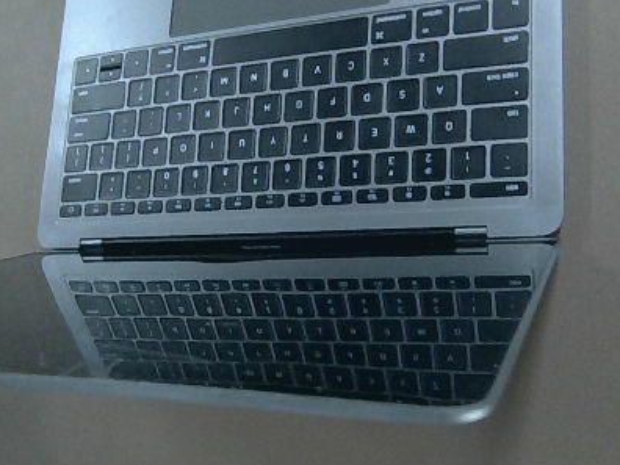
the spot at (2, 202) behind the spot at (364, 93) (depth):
9.8 cm
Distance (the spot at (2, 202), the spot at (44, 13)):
13.0 cm
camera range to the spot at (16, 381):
18.1 cm
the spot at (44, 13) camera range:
49.0 cm
